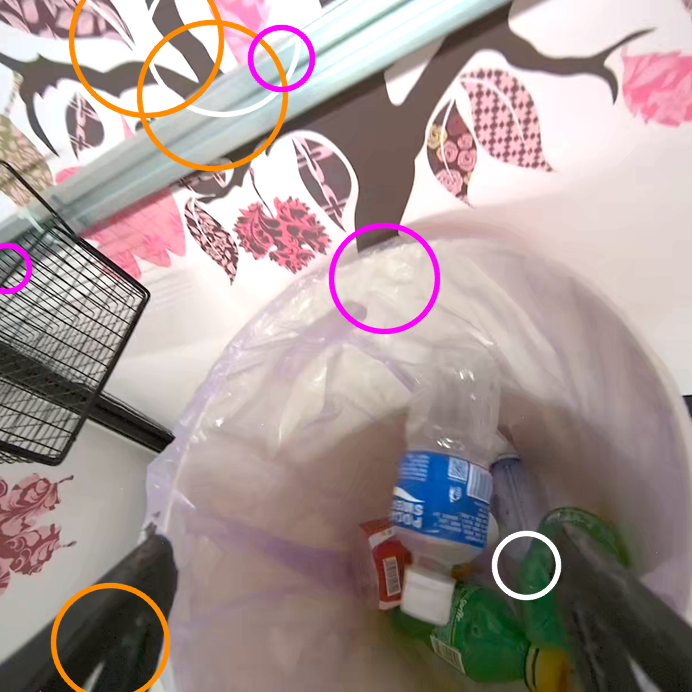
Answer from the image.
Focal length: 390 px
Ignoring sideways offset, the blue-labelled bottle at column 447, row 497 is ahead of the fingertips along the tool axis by 13cm.
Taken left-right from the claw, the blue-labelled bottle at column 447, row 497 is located 6cm to the right.
